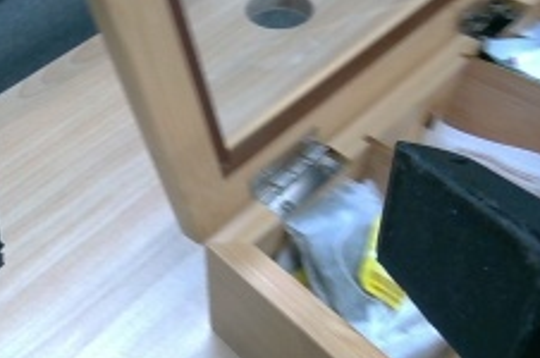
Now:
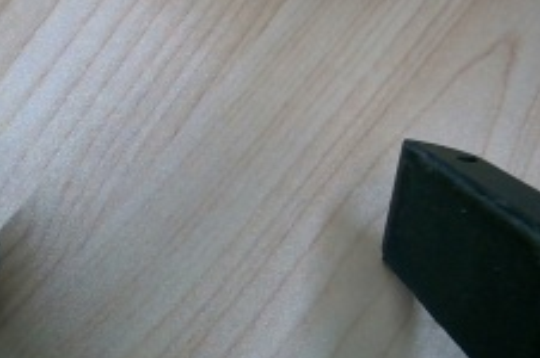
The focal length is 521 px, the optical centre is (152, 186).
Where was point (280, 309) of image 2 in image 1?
out of view
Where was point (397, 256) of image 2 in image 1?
on the gripper
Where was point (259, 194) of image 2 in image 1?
out of view
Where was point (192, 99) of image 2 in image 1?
out of view
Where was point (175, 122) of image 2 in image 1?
out of view
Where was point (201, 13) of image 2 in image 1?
out of view
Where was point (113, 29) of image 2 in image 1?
out of view
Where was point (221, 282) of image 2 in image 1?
out of view
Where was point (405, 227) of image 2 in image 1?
on the gripper
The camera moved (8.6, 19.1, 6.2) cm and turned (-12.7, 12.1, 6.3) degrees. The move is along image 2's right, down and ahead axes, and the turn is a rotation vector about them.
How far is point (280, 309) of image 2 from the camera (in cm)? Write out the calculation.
In image 1: out of view, so can't triangulate
Depth ≈ 9.7 cm
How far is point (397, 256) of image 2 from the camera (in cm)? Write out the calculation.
In image 1: it moves with the camera, so can't triangulate
Depth ≈ 9.4 cm
